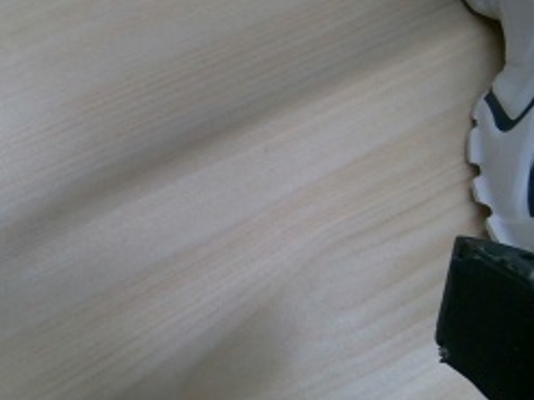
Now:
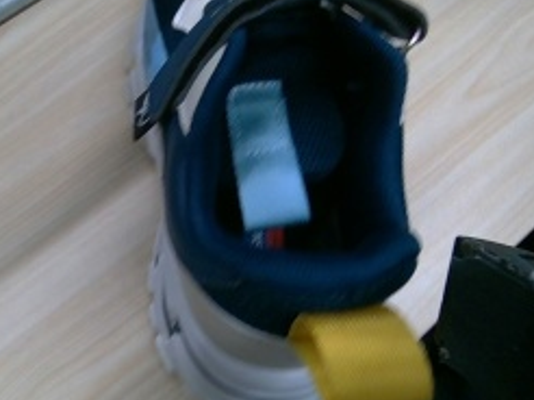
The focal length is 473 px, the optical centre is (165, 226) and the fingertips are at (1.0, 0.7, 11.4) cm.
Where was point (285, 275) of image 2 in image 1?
out of view
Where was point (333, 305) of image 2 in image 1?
out of view
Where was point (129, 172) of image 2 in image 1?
[428, 27]
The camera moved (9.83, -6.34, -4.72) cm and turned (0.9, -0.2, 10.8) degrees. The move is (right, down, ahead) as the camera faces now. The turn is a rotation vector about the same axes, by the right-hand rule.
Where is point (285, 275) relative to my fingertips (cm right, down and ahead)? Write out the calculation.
Match in image 1: out of view, so can't triangulate
Depth ≈ 12.1 cm
Right of the camera = (x - centre x) · depth / focal length = (285 - 165) · 12.1 / 473 = 3.1 cm
Down from the camera = (y - centre y) · depth / focal length = (275 - 226) · 12.1 / 473 = 1.3 cm
Offset = (right, down, depth) - fingertips = (3.1, 1.3, 12.1) - (1.0, 0.7, 11.4) = (2.1, 0.6, 0.7) cm
Between the fingers? maybe
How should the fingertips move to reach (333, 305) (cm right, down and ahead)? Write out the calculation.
Match in image 1: out of view, so can't triangulate
Depth ≈ 12.0 cm
Right of the camera = (x - centre x) · depth / focal length = (333 - 165) · 12.0 / 473 = 4.3 cm
Down from the camera = (y - centre y) · depth / focal length = (305 - 226) · 12.0 / 473 = 2.0 cm
Offset = (right, down, depth) - fingertips = (4.3, 2.0, 12.0) - (1.0, 0.7, 11.4) = (3.3, 1.3, 0.6) cm
Between the fingers? maybe
